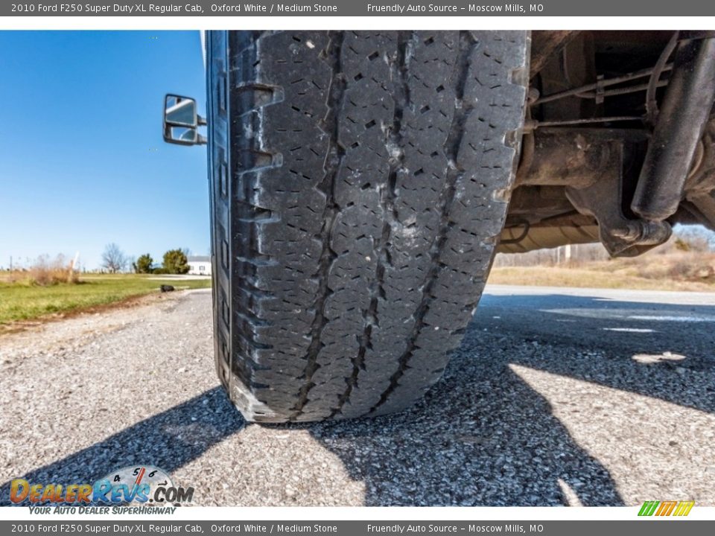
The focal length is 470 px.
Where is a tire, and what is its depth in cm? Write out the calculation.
Location: (353, 210)
Edges: (293, 418), (407, 31)
Size in pixels = √((407 − 293)² + (418 − 31)²) = 403 px
True size ≈ 36.0 cm
Depth = focal length × true size / size in pixels = 470 × 36.0 / 403 = 42.0 cm
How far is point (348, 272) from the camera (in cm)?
43.1
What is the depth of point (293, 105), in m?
0.376
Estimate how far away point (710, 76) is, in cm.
50.0
